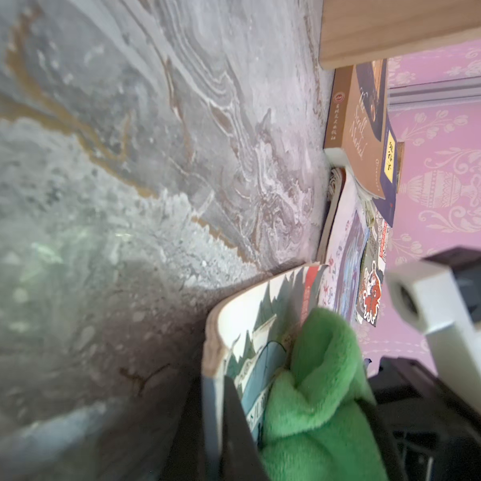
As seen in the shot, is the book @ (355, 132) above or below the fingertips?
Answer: Above
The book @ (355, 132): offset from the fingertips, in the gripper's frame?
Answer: 12.2 centimeters to the right; 5.8 centimeters up; 18.4 centimeters forward
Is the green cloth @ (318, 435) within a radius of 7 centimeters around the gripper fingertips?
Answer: No
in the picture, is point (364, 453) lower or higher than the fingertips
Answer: Lower
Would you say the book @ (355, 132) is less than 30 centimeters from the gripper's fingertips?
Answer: Yes
